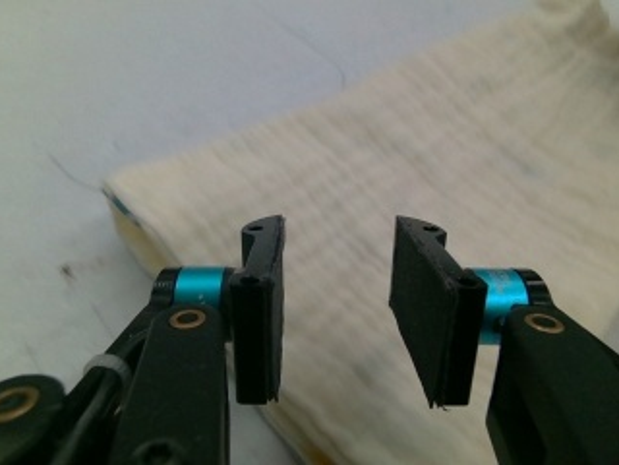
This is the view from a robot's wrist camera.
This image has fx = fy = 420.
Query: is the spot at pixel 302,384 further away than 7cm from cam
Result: Yes
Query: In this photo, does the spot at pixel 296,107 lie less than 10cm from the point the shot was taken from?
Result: No
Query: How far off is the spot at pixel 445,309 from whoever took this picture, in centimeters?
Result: 7.3cm
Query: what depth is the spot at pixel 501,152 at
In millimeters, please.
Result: 204mm
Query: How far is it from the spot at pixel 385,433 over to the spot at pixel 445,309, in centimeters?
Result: 6.1cm
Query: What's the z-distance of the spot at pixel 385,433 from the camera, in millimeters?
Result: 117mm
